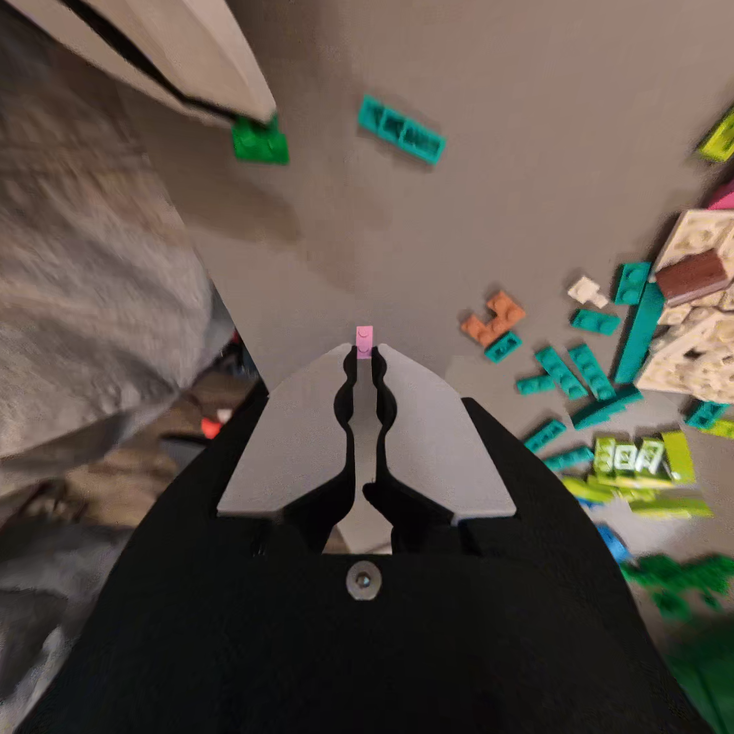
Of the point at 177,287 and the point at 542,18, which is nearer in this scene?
the point at 542,18

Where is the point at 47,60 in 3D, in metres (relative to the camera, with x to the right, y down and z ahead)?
(-0.169, -0.163, 0.163)

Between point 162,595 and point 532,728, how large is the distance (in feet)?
0.184

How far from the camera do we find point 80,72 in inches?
6.90

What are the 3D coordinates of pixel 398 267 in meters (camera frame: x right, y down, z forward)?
(0.014, -0.046, 0.143)

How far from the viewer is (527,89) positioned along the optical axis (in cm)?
9.9

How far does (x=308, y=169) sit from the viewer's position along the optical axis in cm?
13.0

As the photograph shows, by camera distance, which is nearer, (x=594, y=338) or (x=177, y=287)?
(x=594, y=338)

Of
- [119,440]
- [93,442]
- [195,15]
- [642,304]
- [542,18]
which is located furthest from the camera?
[119,440]

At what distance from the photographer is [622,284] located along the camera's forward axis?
119 millimetres

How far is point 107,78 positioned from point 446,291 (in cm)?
23.9

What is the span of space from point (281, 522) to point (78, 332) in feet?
0.601

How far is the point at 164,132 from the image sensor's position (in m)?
0.138

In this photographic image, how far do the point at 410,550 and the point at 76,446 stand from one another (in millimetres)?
247

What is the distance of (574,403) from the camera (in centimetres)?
15.8

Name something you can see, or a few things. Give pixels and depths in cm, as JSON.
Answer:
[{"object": "small pink two-stud plate", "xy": [364, 340], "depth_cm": 13.9}, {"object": "teal plate", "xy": [401, 129], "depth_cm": 11.2}, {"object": "green plate", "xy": [260, 145], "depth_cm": 9.4}]

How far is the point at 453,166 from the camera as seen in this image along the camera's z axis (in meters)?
0.116

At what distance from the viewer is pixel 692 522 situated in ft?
0.592
